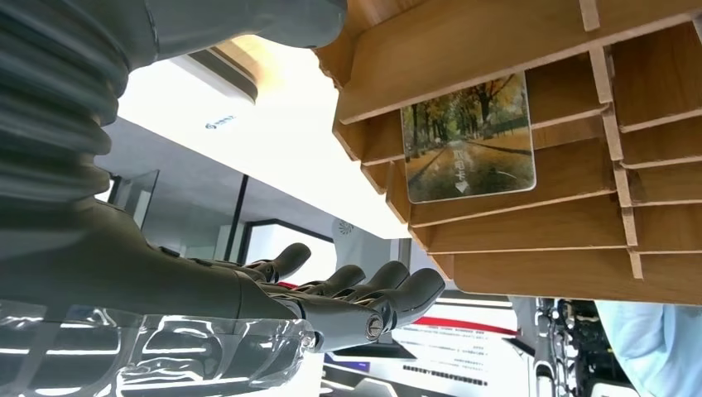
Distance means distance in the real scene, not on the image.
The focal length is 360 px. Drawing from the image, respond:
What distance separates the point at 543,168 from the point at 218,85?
0.210 metres

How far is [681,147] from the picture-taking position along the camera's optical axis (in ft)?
0.370

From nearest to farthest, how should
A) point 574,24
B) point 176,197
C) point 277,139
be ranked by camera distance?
point 574,24 < point 277,139 < point 176,197

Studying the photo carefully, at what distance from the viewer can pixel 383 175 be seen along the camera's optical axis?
0.606 feet

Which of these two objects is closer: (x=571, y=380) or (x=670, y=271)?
(x=670, y=271)

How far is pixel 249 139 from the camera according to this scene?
36.8cm

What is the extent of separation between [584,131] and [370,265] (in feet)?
4.671

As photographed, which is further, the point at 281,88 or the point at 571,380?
the point at 571,380

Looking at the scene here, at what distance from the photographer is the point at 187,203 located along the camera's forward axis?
295.1 cm

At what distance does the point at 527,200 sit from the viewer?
0.152 metres

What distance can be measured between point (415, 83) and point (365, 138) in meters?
0.045

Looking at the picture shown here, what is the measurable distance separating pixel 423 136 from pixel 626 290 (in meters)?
0.127

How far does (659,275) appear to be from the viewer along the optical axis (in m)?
0.165

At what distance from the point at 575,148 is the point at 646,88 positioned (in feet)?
0.117

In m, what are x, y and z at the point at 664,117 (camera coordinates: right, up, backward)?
(0.094, 0.026, -0.106)

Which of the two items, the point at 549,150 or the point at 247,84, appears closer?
the point at 549,150

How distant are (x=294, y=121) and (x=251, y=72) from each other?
6.7cm

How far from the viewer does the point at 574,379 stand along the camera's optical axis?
1688 mm

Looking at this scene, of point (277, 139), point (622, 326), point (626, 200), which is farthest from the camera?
point (622, 326)

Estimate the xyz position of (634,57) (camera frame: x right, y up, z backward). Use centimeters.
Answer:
(9.5, 4.9, -11.7)

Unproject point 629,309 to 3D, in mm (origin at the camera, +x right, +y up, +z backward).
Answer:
(531, -202, -670)

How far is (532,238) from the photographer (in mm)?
176

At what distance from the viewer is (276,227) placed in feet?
12.533
